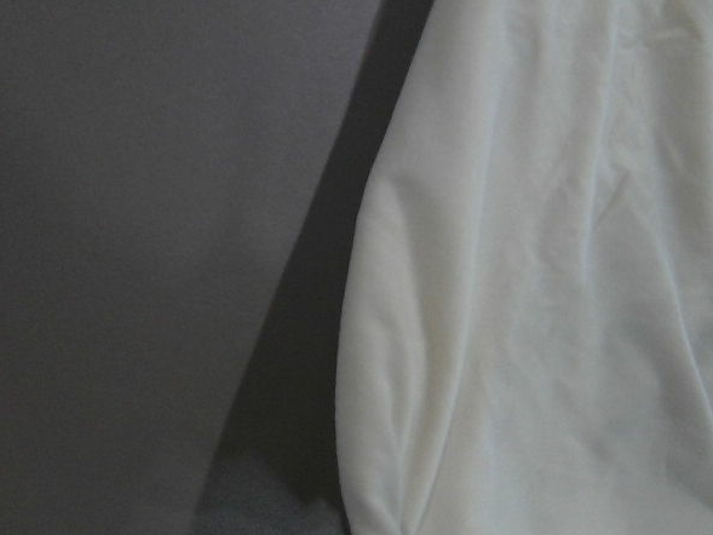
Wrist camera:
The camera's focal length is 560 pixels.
Input: Measured from the camera, is point [3, 395] farther than point [455, 47]? Yes or no?
Output: No.
Input: Need the closer of point [321, 385] and point [78, 442] to the camera.
Output: Point [78, 442].
Input: If I'm looking through this camera, how far away is point [455, 288]? No need to be exact.
Output: ~6 in.
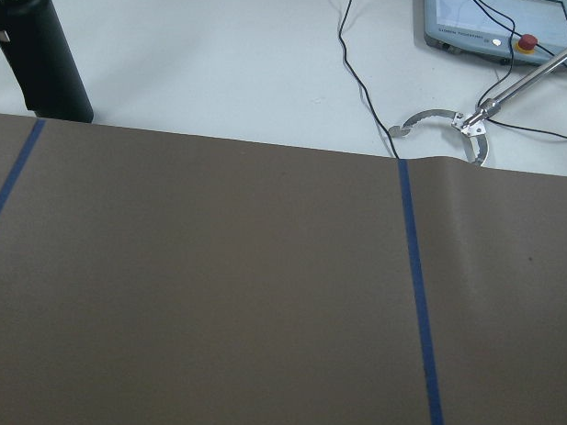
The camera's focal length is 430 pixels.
Input: Measured from the camera, is point [234, 404] farther than point [101, 121]? Yes or no?
Output: No.
Input: Need the closer of point [220, 17] and point [448, 360] to the camera.
Output: Point [448, 360].
Input: If I'm looking through this camera, how far away is point [495, 362]? No need to be exact.
Output: ~14 in.
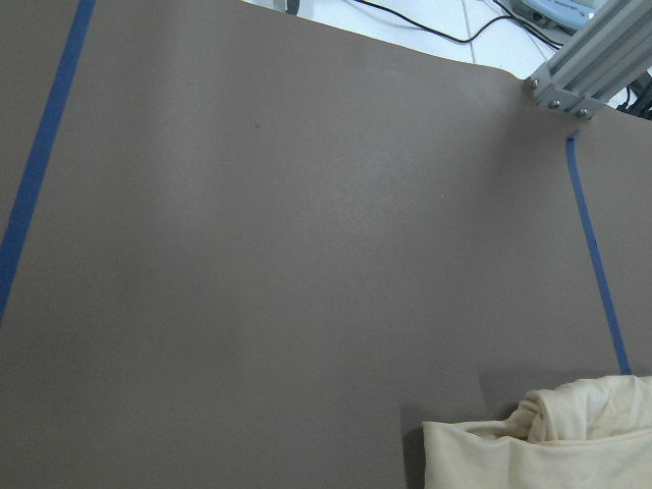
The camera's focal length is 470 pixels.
Input: Measured from the camera, is point [118, 127] farther than point [564, 261]? Yes or no?
Output: No.
Input: Need the closer of point [271, 63] and point [58, 147] to the camera.
Output: Point [58, 147].
Input: If I'm looking through this camera, how far away is point [484, 240]? No need to be exact.
Output: ~14 in.
